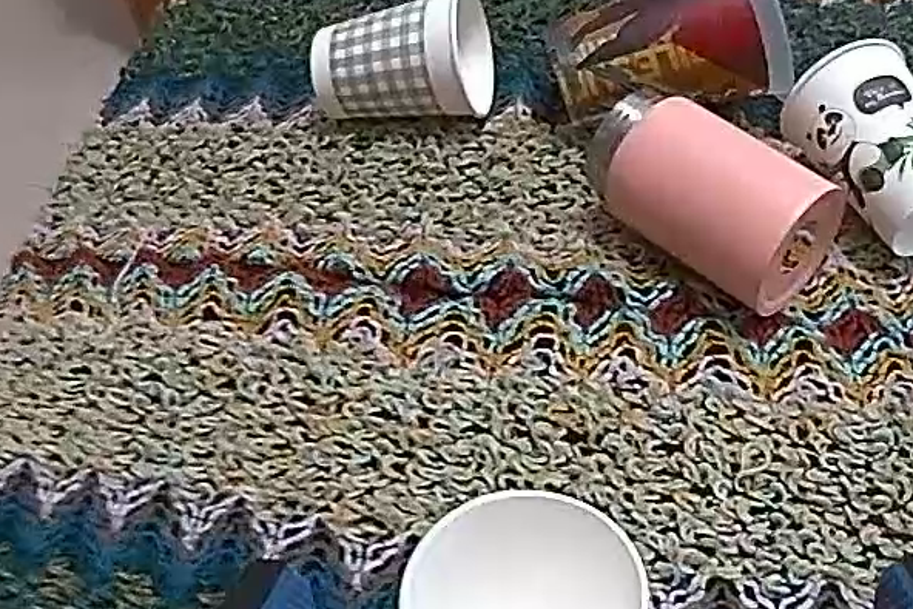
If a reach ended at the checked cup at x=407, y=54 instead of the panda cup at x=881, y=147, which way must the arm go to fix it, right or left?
Right
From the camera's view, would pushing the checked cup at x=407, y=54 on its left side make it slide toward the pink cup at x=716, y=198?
Yes
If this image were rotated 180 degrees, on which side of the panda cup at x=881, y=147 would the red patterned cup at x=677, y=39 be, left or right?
Right
